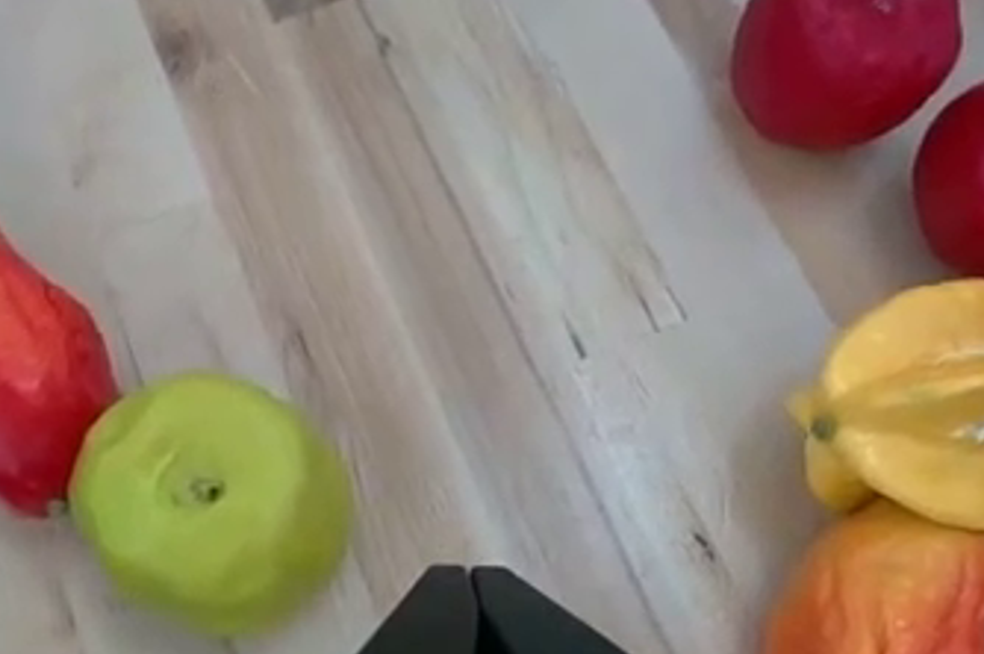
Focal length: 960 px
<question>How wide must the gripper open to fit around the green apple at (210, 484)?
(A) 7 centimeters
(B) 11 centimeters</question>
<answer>A</answer>
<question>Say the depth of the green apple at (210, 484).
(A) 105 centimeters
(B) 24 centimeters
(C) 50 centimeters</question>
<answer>B</answer>
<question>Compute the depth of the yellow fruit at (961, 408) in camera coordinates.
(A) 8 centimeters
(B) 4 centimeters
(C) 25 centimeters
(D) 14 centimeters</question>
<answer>C</answer>
